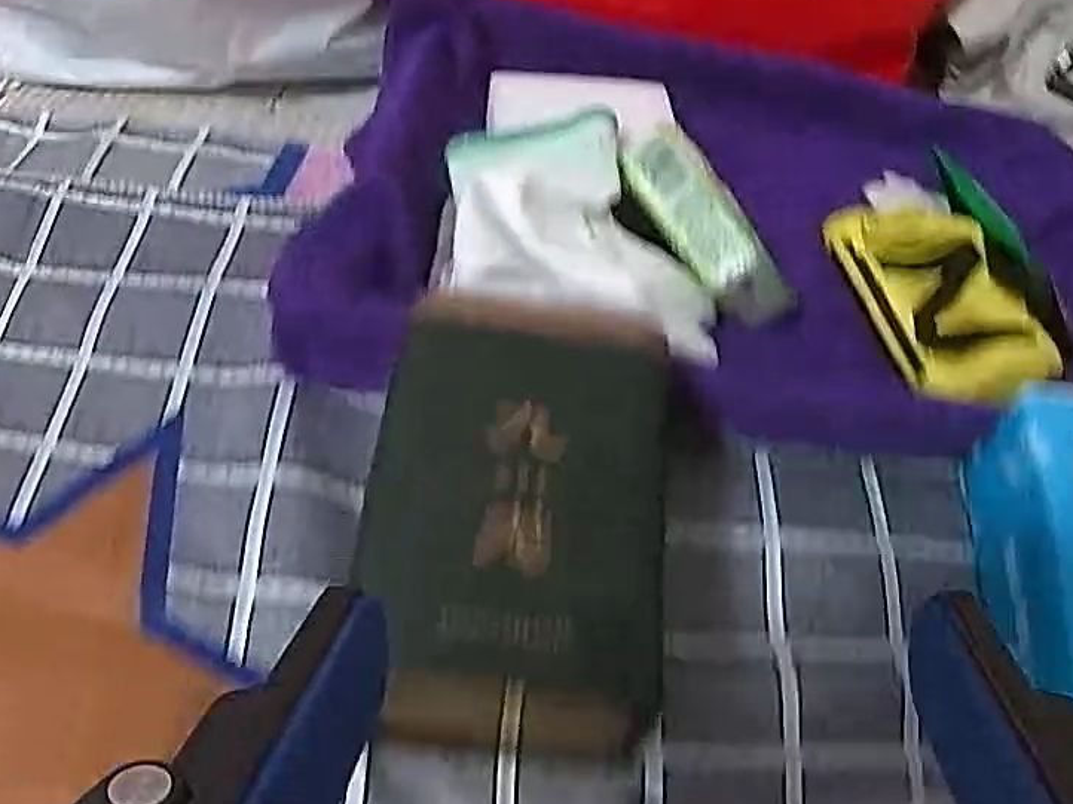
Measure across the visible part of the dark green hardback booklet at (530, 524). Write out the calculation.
Real span ≈ 7.5 cm
Edges: (363, 511), (661, 535)
Span in the image = √((661 − 363)² + (535 − 511)²) = 299 px
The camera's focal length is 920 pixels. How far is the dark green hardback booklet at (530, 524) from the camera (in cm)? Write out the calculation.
Distance = focal length × real span ÷ span in the image = 920 × 7.5 ÷ 299 = 23.1 cm
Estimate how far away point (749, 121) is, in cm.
44.3
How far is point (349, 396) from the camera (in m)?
0.304
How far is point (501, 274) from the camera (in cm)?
29.9
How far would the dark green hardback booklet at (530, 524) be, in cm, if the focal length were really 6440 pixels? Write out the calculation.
Distance = focal length × real span ÷ span in the image = 6440 × 7.5 ÷ 299 = 161.5 cm
